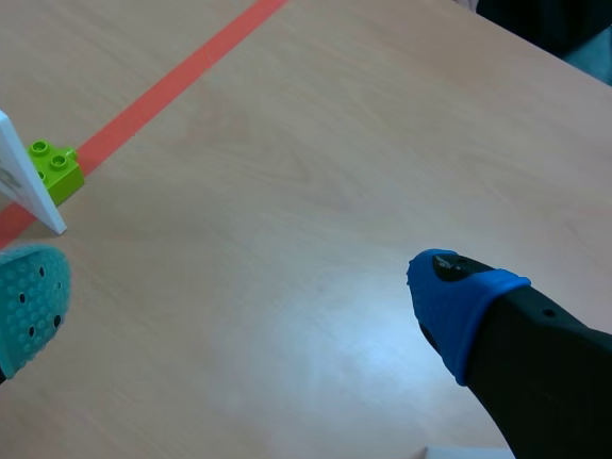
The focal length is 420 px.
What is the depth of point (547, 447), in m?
0.071
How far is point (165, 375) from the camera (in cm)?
22.9
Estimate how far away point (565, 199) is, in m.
0.327
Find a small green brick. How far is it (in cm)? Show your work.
Pixel: (56, 165)
Edges: (46, 140), (72, 193)
Span in the image = sqrt((72 - 46)^2 + (193 - 140)^2) = 59 px
Actual span: about 3.5 cm
Depth = focal length * actual span / span in the image = 420 * 3.5 / 59 = 24.9 cm
